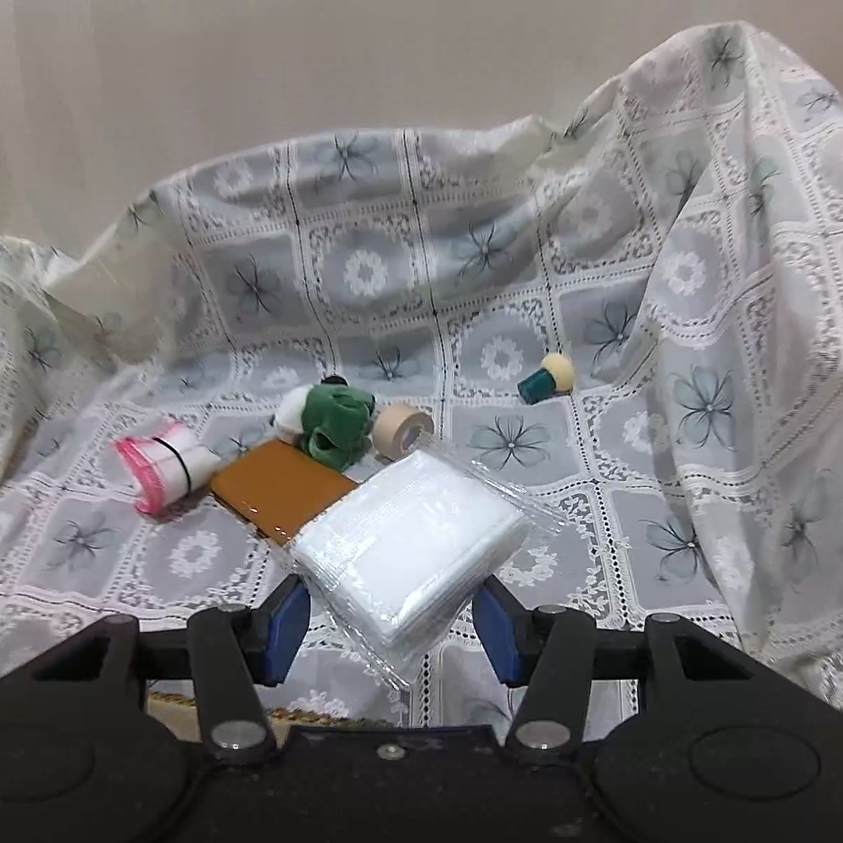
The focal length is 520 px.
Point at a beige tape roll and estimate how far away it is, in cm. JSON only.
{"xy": [398, 425], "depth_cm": 41.3}
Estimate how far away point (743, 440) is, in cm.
32.1
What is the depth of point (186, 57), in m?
0.405
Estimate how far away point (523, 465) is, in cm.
41.8
